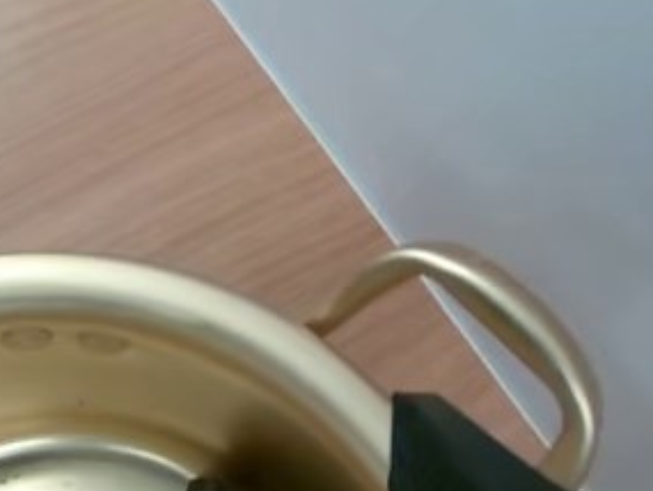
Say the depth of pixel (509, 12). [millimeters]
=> The camera is 165 millimeters from pixel (509, 12).
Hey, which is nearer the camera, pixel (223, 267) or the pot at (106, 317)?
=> I'd say the pot at (106, 317).
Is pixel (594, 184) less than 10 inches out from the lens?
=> yes
